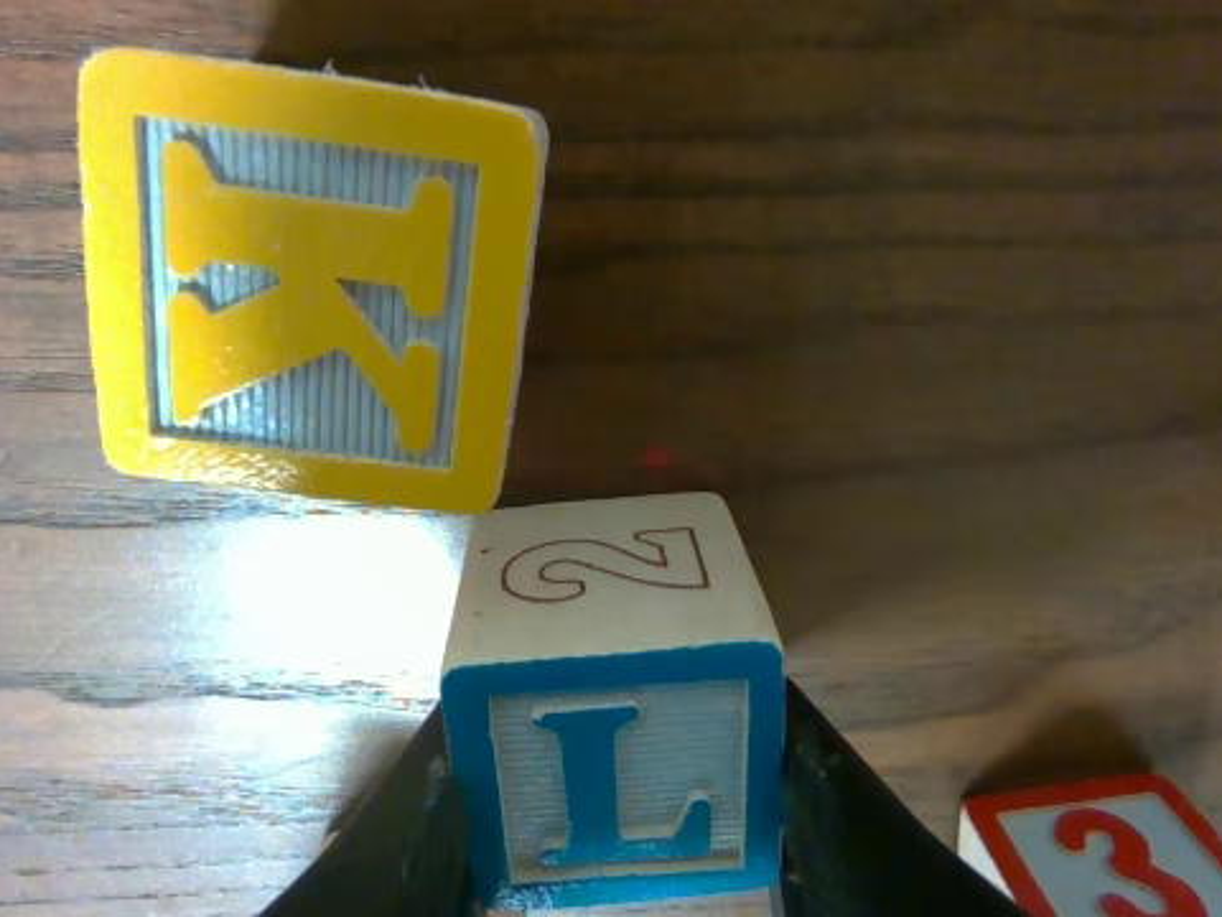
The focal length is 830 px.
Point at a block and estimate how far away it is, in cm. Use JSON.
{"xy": [614, 689], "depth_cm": 7.6}
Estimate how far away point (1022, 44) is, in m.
0.081
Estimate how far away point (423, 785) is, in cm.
7.1
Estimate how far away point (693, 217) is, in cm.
8.6
